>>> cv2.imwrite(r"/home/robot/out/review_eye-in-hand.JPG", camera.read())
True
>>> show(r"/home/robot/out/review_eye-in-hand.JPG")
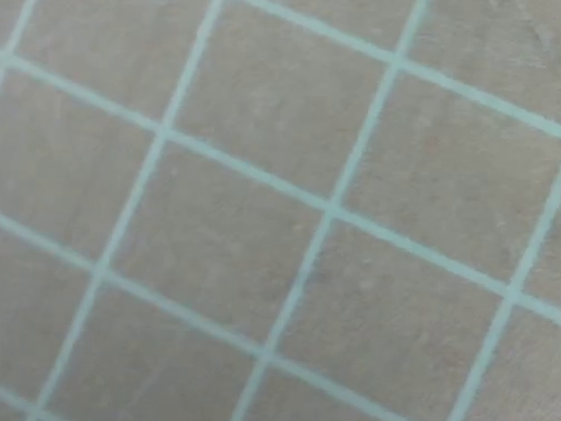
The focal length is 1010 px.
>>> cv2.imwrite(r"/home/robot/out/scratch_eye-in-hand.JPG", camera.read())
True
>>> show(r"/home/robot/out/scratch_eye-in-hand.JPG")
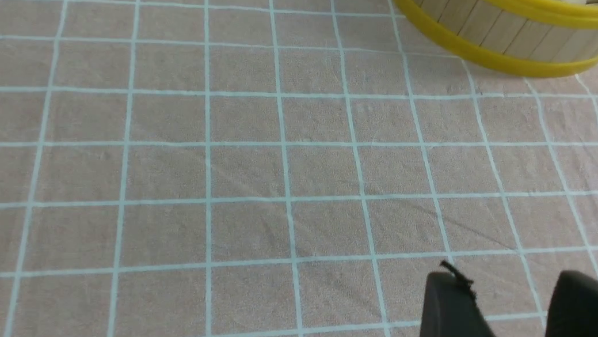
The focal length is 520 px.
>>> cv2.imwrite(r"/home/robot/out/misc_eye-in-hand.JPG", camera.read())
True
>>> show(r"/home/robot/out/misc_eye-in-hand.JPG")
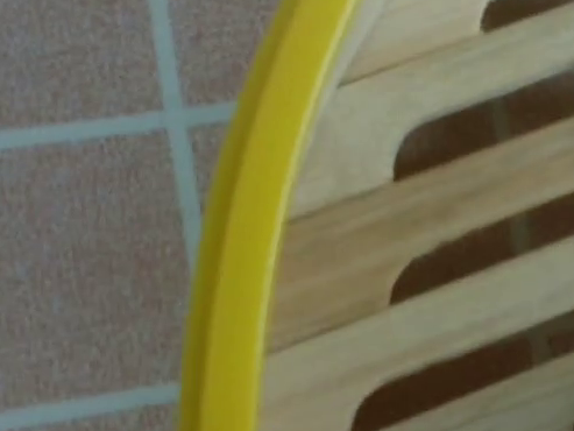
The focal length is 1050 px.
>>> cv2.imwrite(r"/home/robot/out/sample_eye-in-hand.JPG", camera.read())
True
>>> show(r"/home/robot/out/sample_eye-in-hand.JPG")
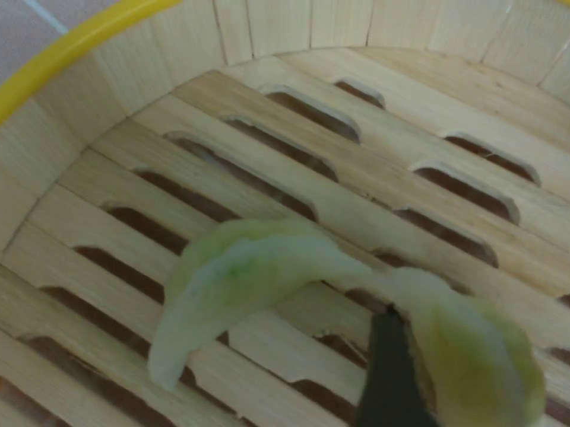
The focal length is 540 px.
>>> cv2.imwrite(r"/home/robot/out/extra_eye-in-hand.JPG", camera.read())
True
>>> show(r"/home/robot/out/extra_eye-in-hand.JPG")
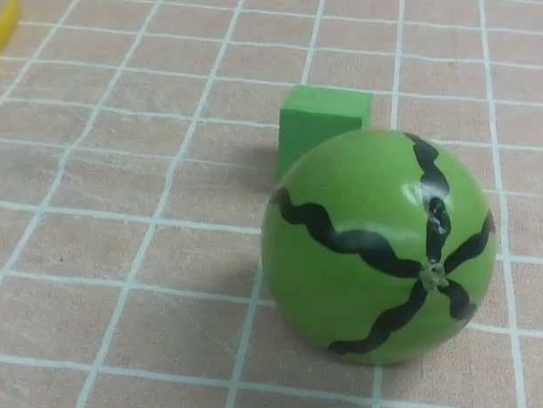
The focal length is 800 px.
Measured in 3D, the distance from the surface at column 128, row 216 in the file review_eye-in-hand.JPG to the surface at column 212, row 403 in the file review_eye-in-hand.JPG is 53 millimeters.
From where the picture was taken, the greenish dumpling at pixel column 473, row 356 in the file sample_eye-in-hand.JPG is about 125 millimeters away.
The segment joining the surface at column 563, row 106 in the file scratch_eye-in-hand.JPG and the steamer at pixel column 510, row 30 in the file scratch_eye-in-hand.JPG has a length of 72 millimeters.
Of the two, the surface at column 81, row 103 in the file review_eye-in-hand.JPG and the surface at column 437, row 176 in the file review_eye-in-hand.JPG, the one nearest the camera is the surface at column 437, row 176 in the file review_eye-in-hand.JPG.
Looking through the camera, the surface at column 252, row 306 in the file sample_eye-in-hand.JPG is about 135 millimeters away.
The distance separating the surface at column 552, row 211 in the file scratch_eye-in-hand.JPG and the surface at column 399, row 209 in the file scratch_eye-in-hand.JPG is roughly 105 millimeters.
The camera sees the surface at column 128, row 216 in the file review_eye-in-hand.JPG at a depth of 268 millimeters.
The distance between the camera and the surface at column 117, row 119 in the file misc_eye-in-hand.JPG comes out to 160 millimeters.
